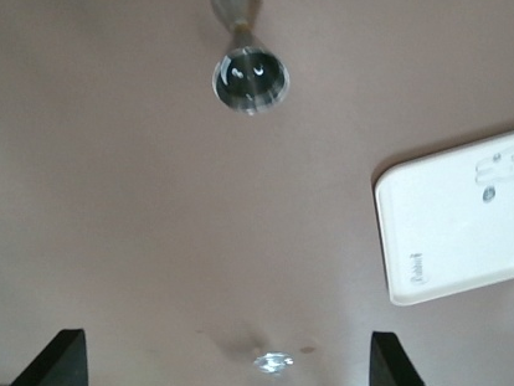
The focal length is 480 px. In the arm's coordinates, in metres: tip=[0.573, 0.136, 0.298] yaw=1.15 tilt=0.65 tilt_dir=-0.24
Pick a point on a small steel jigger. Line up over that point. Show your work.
Small steel jigger: pixel (250, 73)
Where the gripper would land: (190, 11)
Gap right in the image ≈ 0.034 m
Gap up in the image ≈ 0.001 m
Image right, in the arm's axes = (cos(yaw), sin(yaw)) = (cos(1.15), sin(1.15)) = (0.408, 0.913)
Image up, in the arm's axes = (-sin(yaw), cos(yaw)) = (-0.913, 0.408)
Move = gap right * image right + gap up * image up = 0.034 * (0.408, 0.913) + 0.001 * (-0.913, 0.408) = (0.013, 0.031) m
New position = tip + move = (0.573, 0.136) + (0.013, 0.031) = (0.586, 0.167) m
Length of the move = sqrt(0.013^2 + 0.031^2) = 0.034 m
Lined up to begin with (within 0.02 m)? 0.034 >= 0.02, so no
